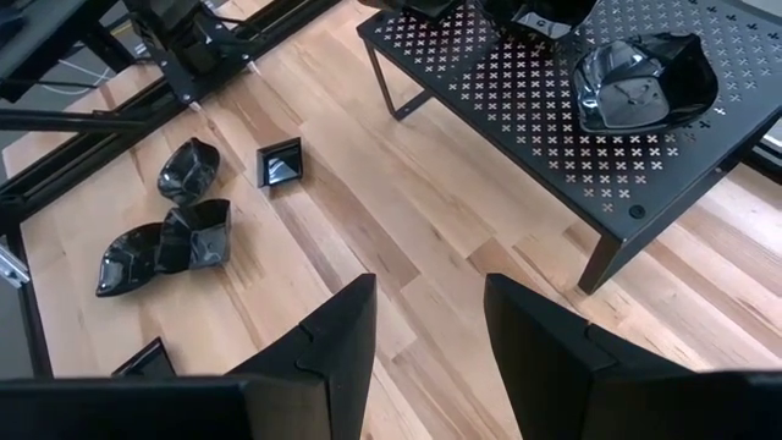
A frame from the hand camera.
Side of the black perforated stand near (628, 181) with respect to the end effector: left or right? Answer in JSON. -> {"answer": "right"}
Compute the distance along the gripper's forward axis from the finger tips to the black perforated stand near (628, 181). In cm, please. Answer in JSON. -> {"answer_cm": 16.8}
